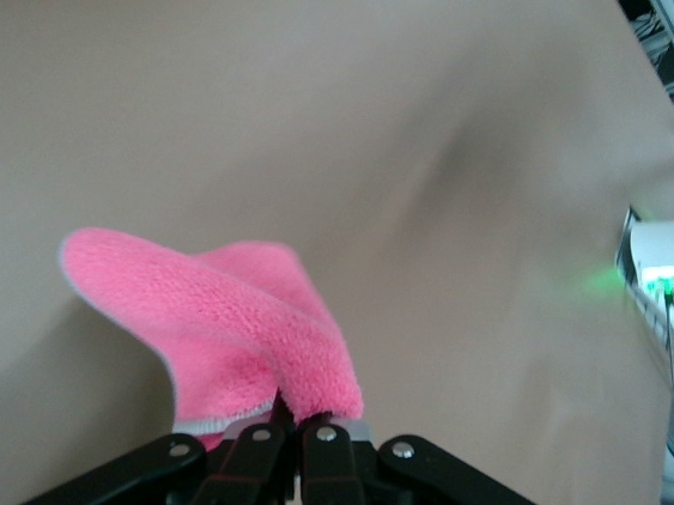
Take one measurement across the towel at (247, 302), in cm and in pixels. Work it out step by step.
True span ≈ 6.4 cm
Edges: (164, 361), (300, 265)
Span in pixels = √((300 − 164)² + (361 − 265)²) = 166 px
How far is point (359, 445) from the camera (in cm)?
11.9
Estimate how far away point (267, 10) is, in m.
0.514
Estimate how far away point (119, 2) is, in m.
0.414
